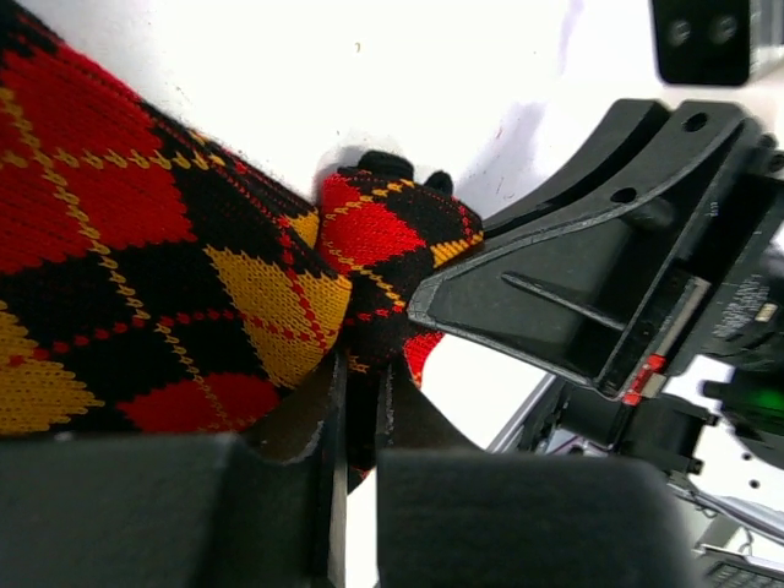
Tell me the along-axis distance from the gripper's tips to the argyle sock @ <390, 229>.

1.5 cm

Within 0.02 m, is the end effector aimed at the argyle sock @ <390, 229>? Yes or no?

no

